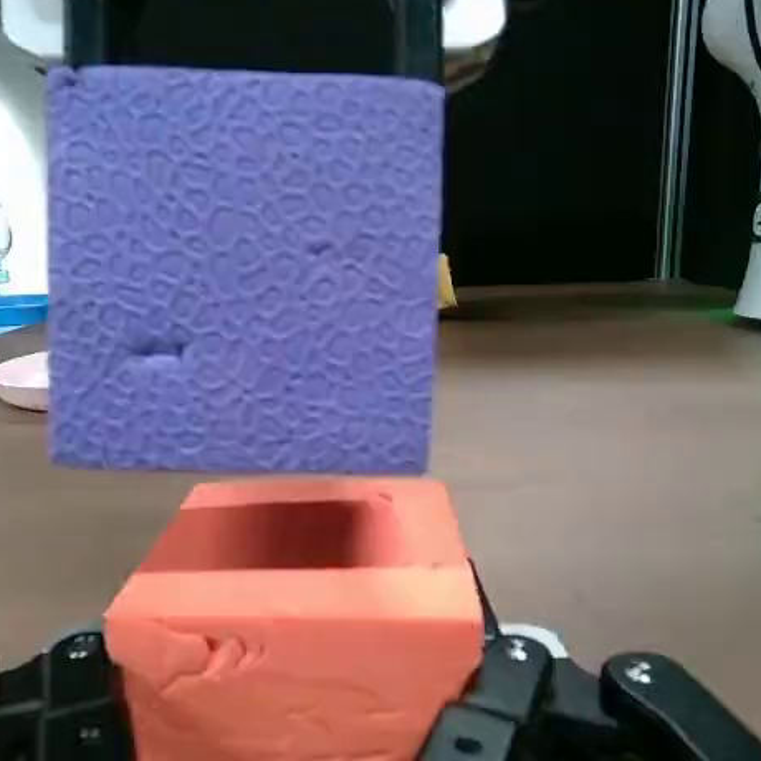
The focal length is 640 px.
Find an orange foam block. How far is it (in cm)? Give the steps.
Pixel: (298, 619)
Endpoints: (106, 619), (480, 619)
Span in the image = 480 - 106 = 374 px
True span: about 5.6 cm
Depth = focal length * true span / span in the image = 640 * 5.6 / 374 = 9.6 cm
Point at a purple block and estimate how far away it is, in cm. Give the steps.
Pixel: (247, 215)
Endpoints: (233, 472), (247, 73)
Span in the image = sqrt((247 - 233)^2 + (472 - 73)^2) = 399 px
True span: about 5.2 cm
Depth = focal length * true span / span in the image = 640 * 5.2 / 399 = 8.3 cm
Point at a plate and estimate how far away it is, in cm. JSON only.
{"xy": [19, 379], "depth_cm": 50.4}
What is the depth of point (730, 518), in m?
0.27
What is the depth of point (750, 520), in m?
0.26
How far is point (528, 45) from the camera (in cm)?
125.7
